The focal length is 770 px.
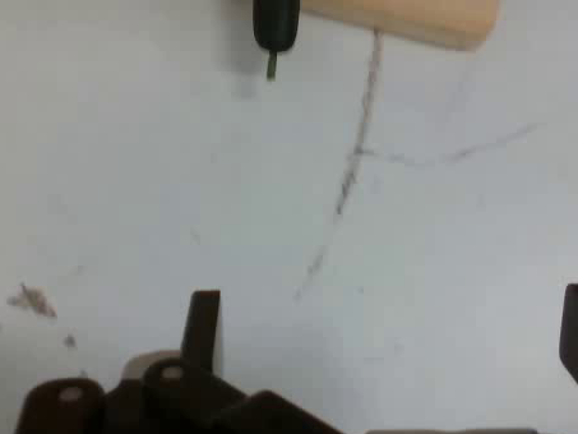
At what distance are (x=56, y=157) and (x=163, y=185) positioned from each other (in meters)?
0.047

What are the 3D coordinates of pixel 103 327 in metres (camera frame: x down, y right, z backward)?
(0.045, -0.074, -0.309)

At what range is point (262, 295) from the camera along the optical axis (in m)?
0.316

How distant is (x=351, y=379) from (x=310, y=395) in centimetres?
1.8

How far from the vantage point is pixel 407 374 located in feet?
1.026

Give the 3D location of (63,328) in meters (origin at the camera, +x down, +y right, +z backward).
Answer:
(0.045, -0.091, -0.307)

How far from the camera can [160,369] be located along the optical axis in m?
0.135

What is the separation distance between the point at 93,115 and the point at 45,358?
10.3cm

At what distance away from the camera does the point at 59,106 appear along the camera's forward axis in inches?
12.92

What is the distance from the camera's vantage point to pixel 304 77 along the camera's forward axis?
33.8 cm

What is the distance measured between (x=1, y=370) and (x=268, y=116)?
0.151 m

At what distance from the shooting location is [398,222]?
12.85 inches

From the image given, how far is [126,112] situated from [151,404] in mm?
219

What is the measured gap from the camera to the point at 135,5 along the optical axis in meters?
0.340

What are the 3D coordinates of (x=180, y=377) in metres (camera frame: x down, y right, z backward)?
(0.028, -0.019, -0.132)

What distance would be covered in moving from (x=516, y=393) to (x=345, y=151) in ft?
0.397

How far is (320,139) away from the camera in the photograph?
1.090 feet

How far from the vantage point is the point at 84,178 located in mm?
322
